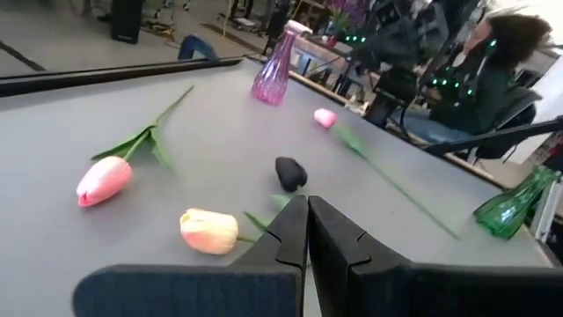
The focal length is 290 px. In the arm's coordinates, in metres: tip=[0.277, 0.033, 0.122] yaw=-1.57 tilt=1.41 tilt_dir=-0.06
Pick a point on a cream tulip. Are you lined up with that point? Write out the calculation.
Cream tulip: at (209, 231)
Spot straight below the gripper: below the picture
Error right in the picture: about -0.031 m
Error up in the picture: about 0.084 m
Picture right, in the arm's axes = (cos(yaw), sin(yaw)) = (cos(-1.57), sin(-1.57)) = (0.001, -1.000)
Picture up, in the arm's axes = (-sin(yaw), cos(yaw)) = (1.000, 0.001)
Move = error right * picture right + error up * picture up = -0.031 * (0.001, -1.000) + 0.084 * (1.000, 0.001) = (0.084, 0.031) m
New position = tip + move = (0.277, 0.033) + (0.084, 0.031) = (0.361, 0.064) m
Distance to move = sqrt(0.084^2 + 0.031^2) = 0.090 m
Lined up (within 0.02 m)? 0.090 >= 0.02, so no
